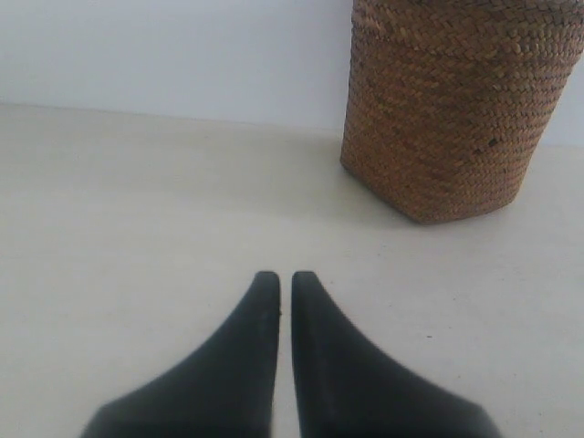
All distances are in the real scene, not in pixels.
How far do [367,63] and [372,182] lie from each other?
5.26 inches

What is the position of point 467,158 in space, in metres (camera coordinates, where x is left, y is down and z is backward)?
(-0.172, -0.039, -0.439)

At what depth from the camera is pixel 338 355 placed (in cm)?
6.9

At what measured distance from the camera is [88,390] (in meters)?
0.30

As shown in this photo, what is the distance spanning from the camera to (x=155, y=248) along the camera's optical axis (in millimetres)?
420

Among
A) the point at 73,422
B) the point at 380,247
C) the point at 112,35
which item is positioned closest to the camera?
the point at 73,422

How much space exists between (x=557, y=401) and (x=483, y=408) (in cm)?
5.7

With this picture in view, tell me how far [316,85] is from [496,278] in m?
0.36

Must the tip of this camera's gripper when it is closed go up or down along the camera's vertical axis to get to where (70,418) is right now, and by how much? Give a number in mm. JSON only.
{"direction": "down", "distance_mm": 106}

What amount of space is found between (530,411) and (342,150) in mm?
344

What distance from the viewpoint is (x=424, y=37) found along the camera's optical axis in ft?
1.30

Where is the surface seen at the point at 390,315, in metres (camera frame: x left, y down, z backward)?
(-0.083, 0.097, -0.376)

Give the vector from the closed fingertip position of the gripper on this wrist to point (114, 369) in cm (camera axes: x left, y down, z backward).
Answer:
(12.3, 8.6, -19.4)

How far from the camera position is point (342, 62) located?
0.62 m

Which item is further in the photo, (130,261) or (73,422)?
(130,261)

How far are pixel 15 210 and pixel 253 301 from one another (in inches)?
17.49

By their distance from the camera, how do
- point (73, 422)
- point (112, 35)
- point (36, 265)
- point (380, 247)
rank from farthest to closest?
point (112, 35) → point (380, 247) → point (36, 265) → point (73, 422)

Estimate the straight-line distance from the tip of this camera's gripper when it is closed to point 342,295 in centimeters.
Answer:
28.0

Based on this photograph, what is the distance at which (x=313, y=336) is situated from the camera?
0.08 metres

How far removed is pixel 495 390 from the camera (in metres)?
0.33

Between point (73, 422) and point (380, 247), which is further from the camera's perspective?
point (380, 247)

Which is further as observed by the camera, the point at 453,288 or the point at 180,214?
the point at 180,214

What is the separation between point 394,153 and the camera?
47.5 centimetres

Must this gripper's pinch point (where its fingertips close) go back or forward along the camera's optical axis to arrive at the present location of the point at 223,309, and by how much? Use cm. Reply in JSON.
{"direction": "forward", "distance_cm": 24.6}

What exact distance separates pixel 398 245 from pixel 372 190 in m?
0.09

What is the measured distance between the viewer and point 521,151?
456 millimetres

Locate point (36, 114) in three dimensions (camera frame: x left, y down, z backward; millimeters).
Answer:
(354, -117, -632)
